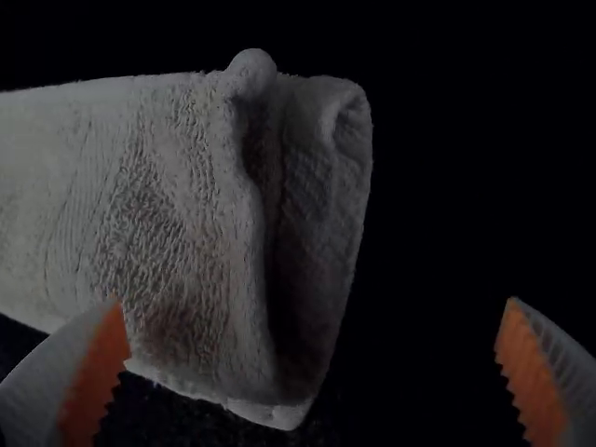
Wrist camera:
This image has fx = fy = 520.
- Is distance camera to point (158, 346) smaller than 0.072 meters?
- Nope
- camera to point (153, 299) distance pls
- Roughly 0.128 meters
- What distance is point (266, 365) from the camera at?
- Roughly 0.120 meters
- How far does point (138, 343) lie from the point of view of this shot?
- Roughly 0.129 meters
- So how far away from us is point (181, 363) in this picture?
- Roughly 0.127 meters
